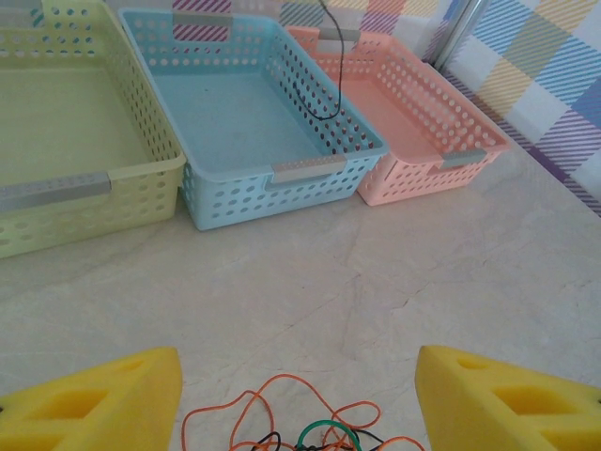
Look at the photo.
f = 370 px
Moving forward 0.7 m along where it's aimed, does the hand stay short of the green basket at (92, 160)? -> No
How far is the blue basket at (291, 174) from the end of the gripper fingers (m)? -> 0.246
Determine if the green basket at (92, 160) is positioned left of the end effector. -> Yes
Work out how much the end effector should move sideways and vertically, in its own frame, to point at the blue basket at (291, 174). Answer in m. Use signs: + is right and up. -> (-0.003, -0.029)
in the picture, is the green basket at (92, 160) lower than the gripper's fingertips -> No
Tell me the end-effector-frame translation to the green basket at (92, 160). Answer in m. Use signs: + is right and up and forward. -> (-0.206, -0.030, 0.296)
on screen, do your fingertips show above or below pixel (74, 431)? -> Above
